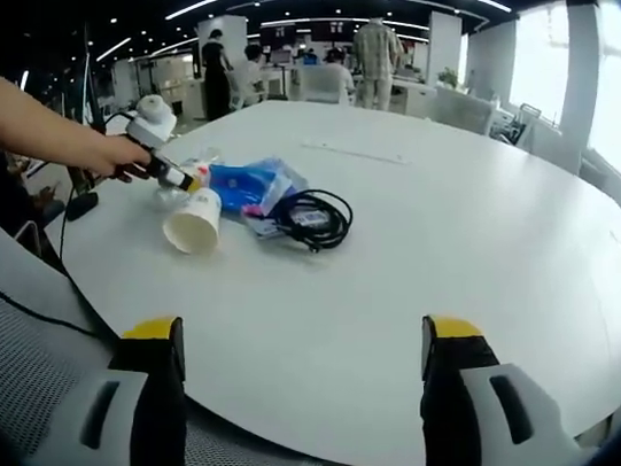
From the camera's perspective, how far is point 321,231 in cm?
30.8

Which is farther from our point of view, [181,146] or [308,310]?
[181,146]

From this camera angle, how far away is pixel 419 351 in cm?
20.2

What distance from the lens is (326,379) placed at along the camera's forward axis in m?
0.187

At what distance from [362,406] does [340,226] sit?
229mm

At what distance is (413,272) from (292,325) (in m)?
0.162

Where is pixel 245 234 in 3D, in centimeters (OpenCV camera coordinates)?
(-9.2, 0.3, 33.5)

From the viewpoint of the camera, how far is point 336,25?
2.269 m

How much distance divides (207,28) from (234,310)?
6.505 metres

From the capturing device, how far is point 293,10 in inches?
156.23

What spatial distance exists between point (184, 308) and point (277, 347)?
0.114m

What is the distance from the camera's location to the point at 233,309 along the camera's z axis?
241 millimetres

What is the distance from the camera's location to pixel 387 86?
2222 millimetres

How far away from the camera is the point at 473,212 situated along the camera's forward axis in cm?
38.3

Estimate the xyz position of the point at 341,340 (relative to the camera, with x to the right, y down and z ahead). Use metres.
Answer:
(0.030, 0.104, 0.218)

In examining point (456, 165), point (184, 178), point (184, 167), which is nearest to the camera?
point (184, 178)

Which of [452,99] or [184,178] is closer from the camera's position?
[184,178]

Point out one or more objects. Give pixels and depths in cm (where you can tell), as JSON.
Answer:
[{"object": "round white table", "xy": [482, 243], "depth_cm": 31.8}, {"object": "cup", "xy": [193, 218], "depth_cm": 27.5}, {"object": "grey mesh chair", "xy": [0, 324]}]
